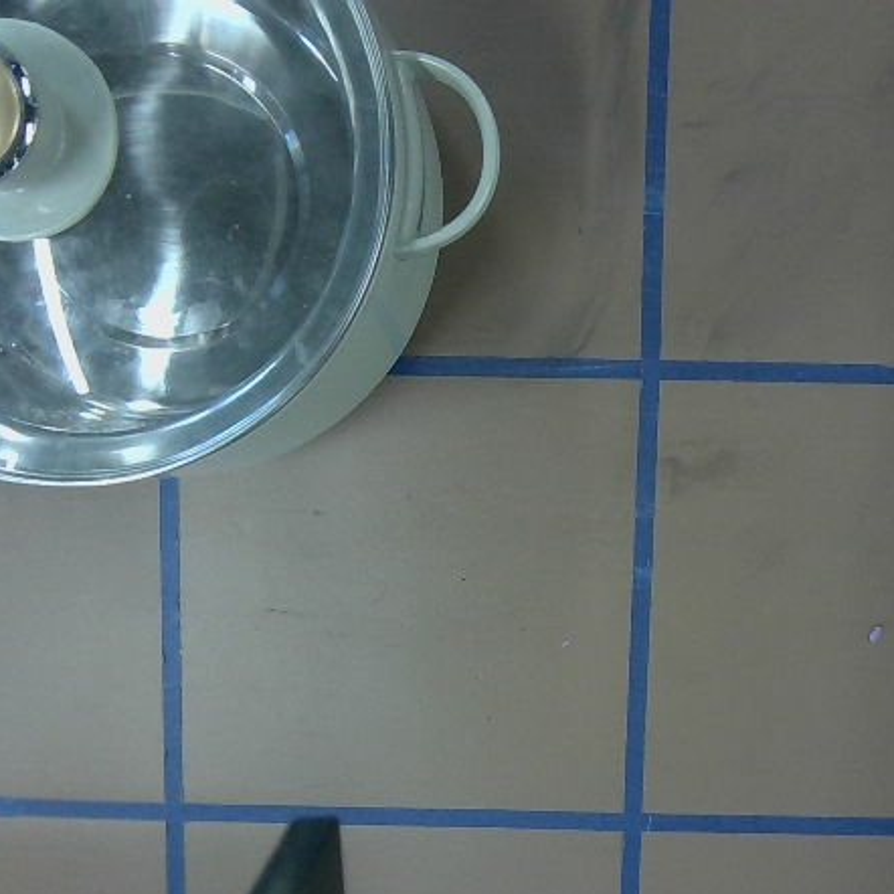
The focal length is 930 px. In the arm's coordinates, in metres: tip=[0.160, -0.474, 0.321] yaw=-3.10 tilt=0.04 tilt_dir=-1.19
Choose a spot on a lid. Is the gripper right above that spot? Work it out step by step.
Lid: pixel (112, 348)
Going straight down, the gripper lands at: (584, 563)
Offset right in the picture ≈ -0.195 m
Offset up in the picture ≈ 0.105 m
Picture right, in the arm's axes = (cos(yaw), sin(yaw)) = (cos(-3.10), sin(-3.10)) = (-0.999, -0.042)
Picture up, in the arm's axes = (-sin(yaw), cos(yaw)) = (0.042, -0.999)
Move = offset right × picture right + offset up × picture up = -0.195 × (-0.999, -0.042) + 0.105 × (0.042, -0.999) = (0.199, -0.097) m
New position = tip + move = (0.160, -0.474) + (0.199, -0.097) = (0.359, -0.571) m
Distance to move = √(0.199² + (-0.097)²) = 0.221 m
Lined up (within 0.02 m)? 0.221 ≥ 0.02, so no
